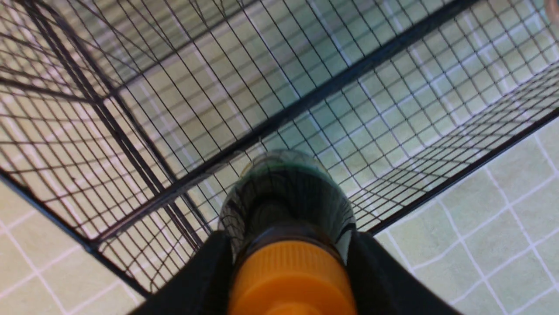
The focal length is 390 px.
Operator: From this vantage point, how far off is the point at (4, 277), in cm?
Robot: 29.2 cm
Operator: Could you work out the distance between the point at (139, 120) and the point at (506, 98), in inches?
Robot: 11.0 in
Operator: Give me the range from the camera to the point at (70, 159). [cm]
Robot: 29.1 cm
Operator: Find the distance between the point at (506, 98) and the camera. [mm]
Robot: 305 mm
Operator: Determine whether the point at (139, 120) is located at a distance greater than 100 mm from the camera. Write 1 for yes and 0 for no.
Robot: 1
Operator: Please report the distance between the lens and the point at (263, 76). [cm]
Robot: 29.6 cm
